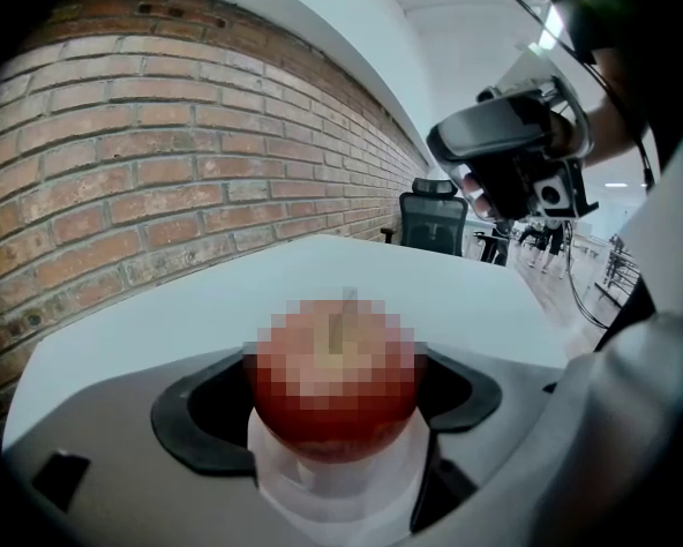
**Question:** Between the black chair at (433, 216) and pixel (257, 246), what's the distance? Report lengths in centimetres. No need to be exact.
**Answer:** Roughly 121 centimetres.

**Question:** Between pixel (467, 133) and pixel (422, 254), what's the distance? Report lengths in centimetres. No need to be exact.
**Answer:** Roughly 36 centimetres.

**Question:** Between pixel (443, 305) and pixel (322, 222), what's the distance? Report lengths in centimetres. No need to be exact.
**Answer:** Roughly 50 centimetres.

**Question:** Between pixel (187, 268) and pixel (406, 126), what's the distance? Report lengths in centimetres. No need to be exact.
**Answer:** Roughly 151 centimetres.

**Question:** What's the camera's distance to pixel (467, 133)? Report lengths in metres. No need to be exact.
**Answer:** Roughly 0.07 metres.

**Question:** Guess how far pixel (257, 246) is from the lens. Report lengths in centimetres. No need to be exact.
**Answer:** Roughly 42 centimetres.

